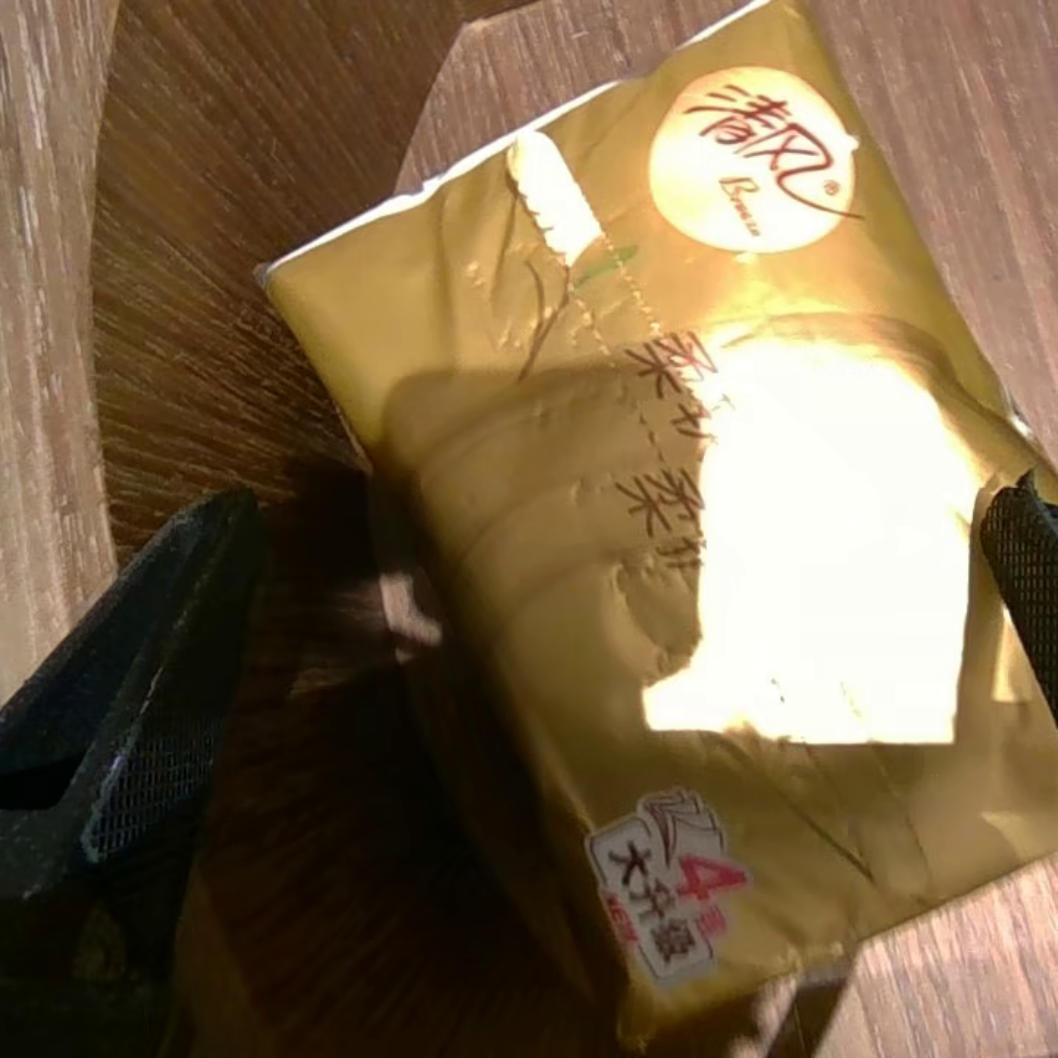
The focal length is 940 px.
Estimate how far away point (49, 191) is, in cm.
12.0
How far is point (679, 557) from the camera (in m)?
0.122
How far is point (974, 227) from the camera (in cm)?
19.1
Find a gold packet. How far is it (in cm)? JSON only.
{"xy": [666, 387], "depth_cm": 12.6}
